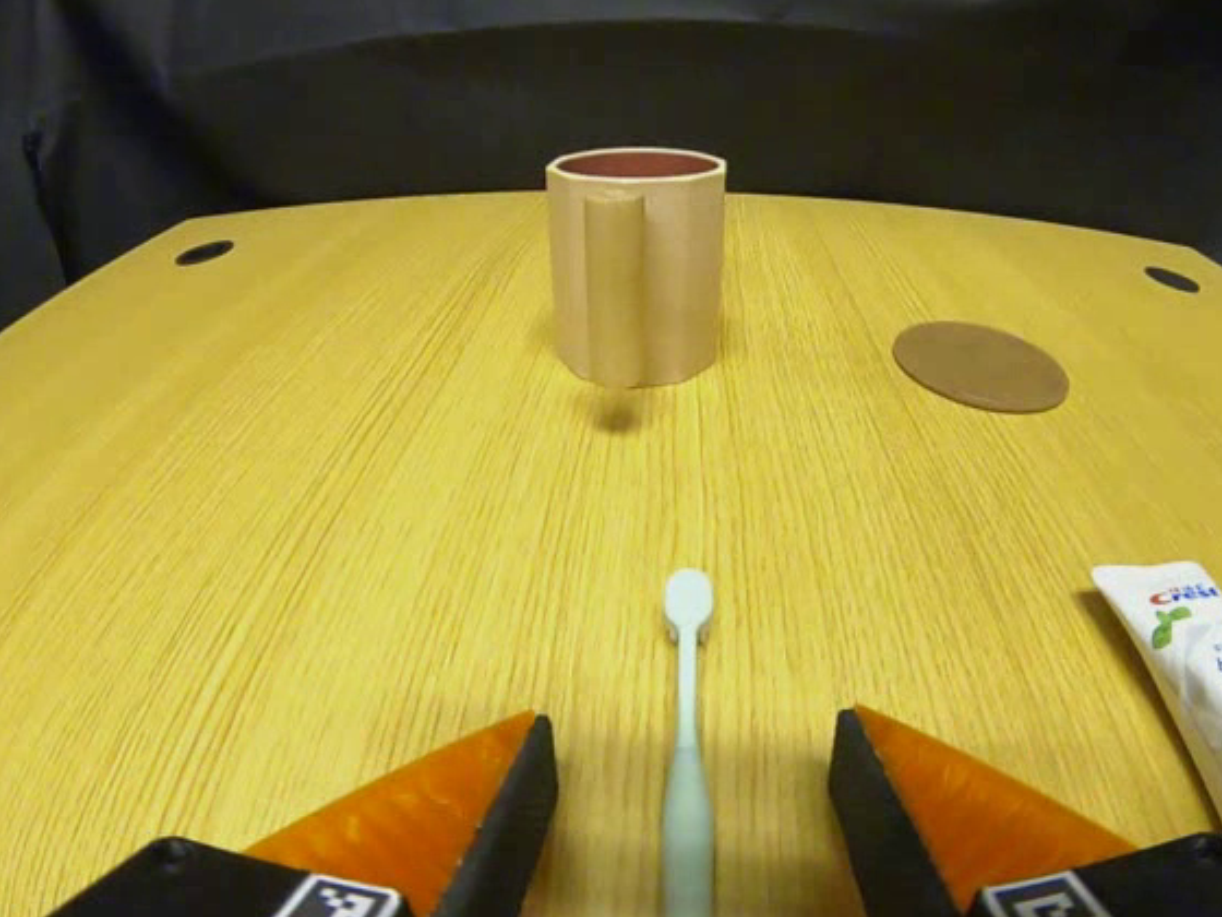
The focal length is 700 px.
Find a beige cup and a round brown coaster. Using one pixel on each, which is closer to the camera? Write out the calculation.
Beige cup: at (636, 265), depth: about 22.9 cm
Round brown coaster: at (980, 367), depth: about 31.4 cm
Depths: 22.9 < 31.4
Closer: beige cup
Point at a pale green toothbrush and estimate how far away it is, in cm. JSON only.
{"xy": [688, 870], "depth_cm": 12.4}
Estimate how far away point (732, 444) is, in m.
0.257
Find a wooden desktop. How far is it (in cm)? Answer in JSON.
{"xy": [188, 564], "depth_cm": 18.6}
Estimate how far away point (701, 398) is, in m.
0.282
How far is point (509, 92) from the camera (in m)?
0.498
